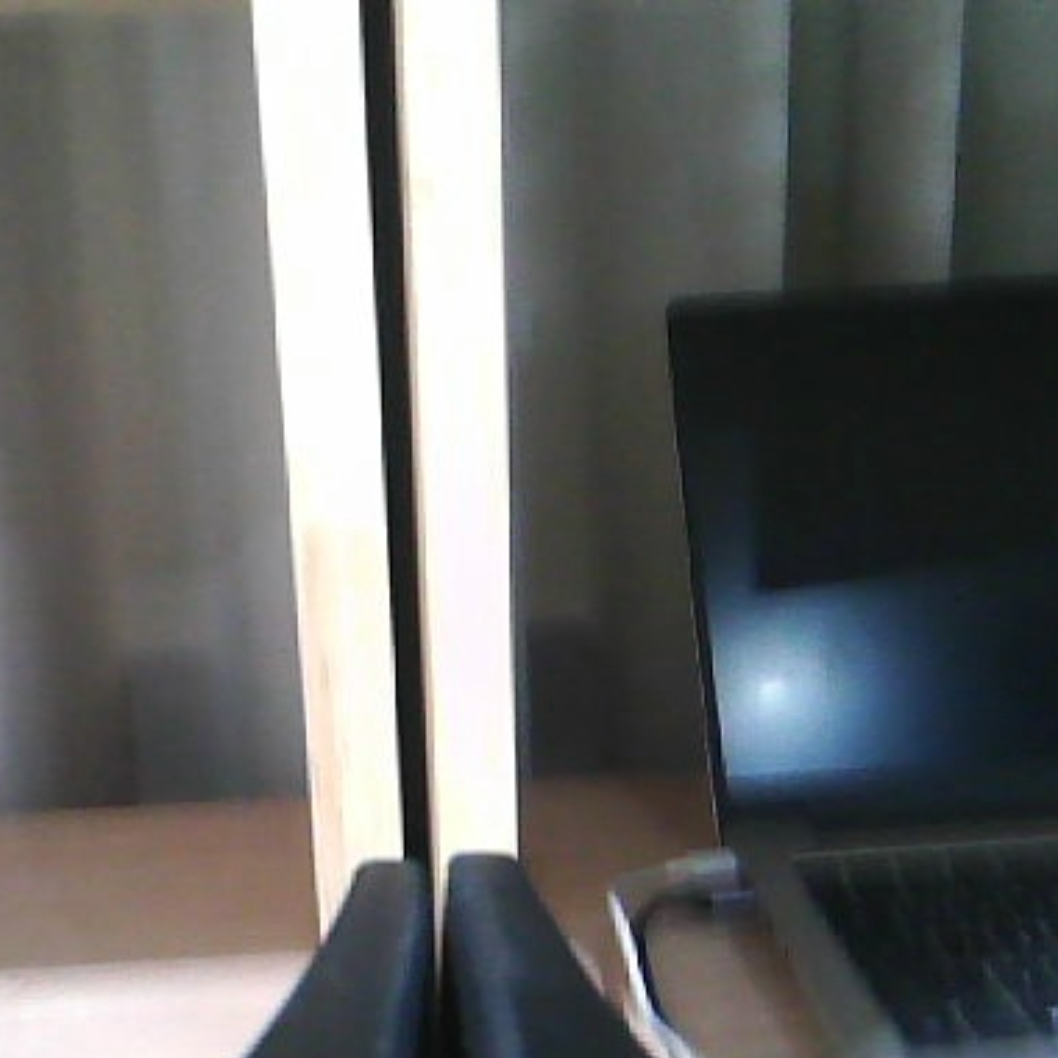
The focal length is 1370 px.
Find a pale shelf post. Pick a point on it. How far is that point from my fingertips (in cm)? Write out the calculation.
Where the fingertips would meet: pixel (432, 951), depth ≈ 12.0 cm
Pale shelf post: pixel (466, 419), depth ≈ 26.6 cm
Ahead = object depth - fingertip depth = 26.6 - 12.0 = 14.6 cm
Right of the fingertips ≈ 0.7 cm
Down from the fingertips ≈ -6.7 cm
Total distance = sqrt(ahead^2 + right^2 + down^2) = sqrt(14.6^2 + 0.7^2 + (-6.7)^2) = 16.1 cm
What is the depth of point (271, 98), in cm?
25.8
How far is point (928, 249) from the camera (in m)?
0.624
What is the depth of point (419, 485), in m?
0.270
